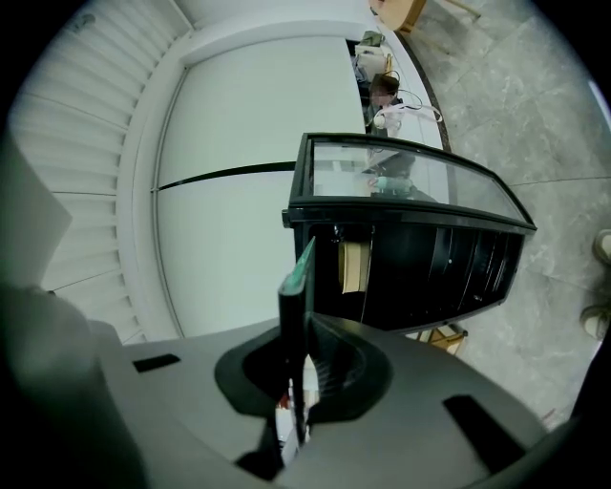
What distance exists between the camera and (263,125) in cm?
88.3

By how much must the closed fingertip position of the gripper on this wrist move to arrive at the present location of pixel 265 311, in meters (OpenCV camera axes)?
(-0.344, 0.510, 0.999)

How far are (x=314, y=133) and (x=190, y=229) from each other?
1.24 meters

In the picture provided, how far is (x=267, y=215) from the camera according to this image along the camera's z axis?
3.282ft

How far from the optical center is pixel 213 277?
3.576ft

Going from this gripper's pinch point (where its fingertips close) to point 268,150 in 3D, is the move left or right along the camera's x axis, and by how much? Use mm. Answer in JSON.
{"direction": "left", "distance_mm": 278}

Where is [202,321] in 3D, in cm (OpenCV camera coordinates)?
(-107.6, 79.1, 117.4)

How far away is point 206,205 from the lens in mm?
1008

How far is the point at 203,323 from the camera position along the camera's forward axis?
3.861 feet

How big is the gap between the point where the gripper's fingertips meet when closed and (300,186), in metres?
0.24

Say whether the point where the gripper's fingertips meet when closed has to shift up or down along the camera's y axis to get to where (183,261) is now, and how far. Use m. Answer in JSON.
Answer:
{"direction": "down", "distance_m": 0.107}

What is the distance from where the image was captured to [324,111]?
2.776 ft

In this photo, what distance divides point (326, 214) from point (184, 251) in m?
1.43

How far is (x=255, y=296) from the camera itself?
3.579ft

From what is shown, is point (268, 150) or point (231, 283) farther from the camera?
point (231, 283)

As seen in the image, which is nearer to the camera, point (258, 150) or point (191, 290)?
point (258, 150)

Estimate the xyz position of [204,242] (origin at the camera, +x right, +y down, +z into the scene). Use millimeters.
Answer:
(-862, -16, 1051)

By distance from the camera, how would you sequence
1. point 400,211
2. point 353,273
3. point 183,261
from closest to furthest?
point 400,211, point 353,273, point 183,261

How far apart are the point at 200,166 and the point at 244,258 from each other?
868mm

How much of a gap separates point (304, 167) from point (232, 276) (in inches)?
42.04

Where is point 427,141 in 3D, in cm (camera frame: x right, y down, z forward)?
(79.1, -68.0, 67.2)

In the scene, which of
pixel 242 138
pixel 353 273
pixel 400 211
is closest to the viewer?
pixel 400 211

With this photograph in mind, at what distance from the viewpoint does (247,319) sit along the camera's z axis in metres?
1.13

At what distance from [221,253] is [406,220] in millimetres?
1205

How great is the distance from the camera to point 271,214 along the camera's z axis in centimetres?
99.9

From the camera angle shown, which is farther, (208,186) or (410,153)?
(208,186)

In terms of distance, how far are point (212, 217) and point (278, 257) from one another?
2.067ft
